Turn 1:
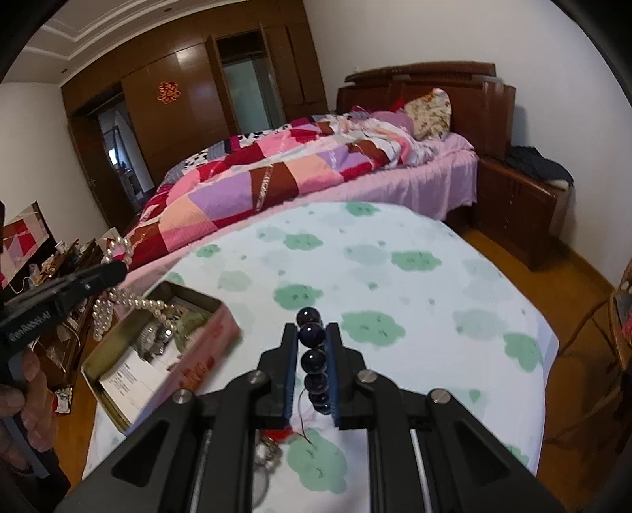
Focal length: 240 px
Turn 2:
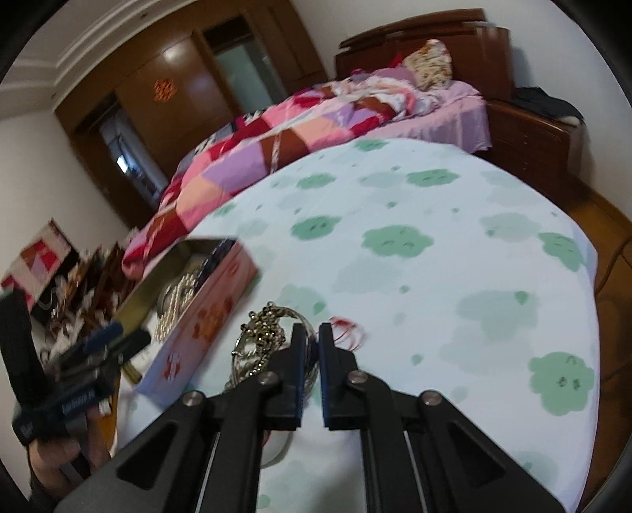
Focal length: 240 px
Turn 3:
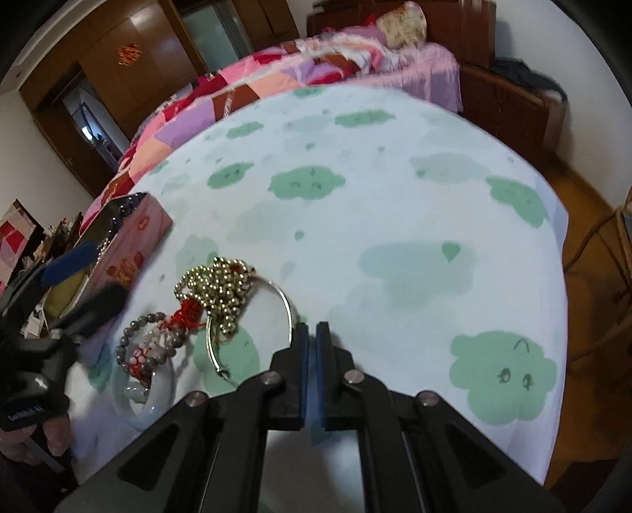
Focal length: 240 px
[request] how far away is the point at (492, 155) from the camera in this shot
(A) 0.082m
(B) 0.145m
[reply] (B) 0.145m
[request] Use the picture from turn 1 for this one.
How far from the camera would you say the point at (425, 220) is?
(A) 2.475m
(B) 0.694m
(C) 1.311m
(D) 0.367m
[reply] (D) 0.367m
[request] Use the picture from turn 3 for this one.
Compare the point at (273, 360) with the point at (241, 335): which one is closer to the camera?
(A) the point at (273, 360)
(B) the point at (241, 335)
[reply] (A) the point at (273, 360)
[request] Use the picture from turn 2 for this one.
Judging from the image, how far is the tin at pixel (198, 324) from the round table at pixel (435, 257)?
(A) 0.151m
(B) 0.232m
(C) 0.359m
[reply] (B) 0.232m
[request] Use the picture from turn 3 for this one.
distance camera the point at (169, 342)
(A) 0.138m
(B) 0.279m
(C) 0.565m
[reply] (A) 0.138m
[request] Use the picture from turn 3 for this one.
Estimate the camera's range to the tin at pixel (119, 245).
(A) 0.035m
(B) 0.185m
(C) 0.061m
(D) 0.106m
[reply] (B) 0.185m
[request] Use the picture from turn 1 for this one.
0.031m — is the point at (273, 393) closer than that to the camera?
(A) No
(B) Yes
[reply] (A) No
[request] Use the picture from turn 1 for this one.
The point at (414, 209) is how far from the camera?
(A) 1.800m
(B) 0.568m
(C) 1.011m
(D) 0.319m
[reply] (C) 1.011m
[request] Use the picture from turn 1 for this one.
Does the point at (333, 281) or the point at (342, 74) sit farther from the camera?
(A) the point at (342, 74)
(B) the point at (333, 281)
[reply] (A) the point at (342, 74)
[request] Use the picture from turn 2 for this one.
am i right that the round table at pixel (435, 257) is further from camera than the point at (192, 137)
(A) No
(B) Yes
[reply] (A) No
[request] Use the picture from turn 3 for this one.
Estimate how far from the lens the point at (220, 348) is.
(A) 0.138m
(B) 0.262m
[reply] (A) 0.138m
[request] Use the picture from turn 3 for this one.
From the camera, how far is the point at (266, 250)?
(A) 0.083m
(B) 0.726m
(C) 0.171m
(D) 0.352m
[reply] (C) 0.171m
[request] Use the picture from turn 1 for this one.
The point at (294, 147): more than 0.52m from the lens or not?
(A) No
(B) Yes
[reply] (B) Yes
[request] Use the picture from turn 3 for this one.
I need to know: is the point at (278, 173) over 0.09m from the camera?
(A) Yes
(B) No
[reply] (A) Yes
